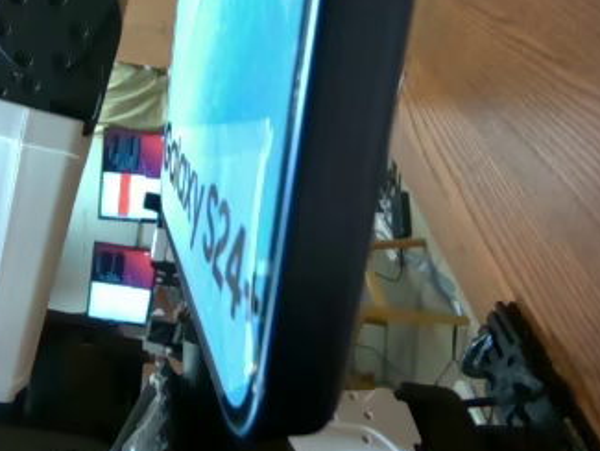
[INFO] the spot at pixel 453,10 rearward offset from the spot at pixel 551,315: 7.9 inches
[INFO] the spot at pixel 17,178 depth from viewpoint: 9.8 inches
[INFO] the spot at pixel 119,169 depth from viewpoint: 119.6 inches
